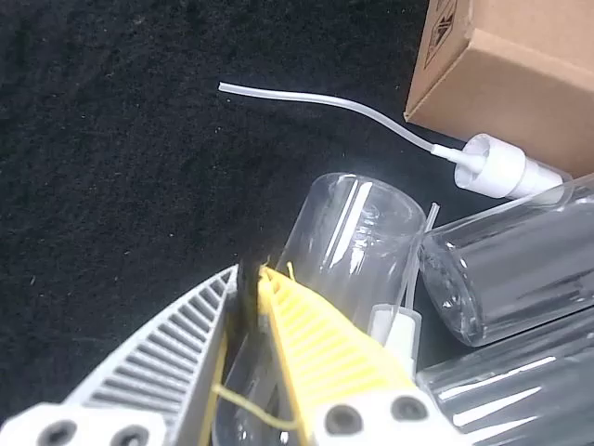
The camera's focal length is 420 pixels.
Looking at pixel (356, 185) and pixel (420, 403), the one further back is pixel (356, 185).
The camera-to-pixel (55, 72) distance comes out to 19.3 cm.
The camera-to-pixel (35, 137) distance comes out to 18.3 cm.
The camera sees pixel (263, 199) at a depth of 18.0 cm.
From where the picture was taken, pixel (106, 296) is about 16.3 cm away.
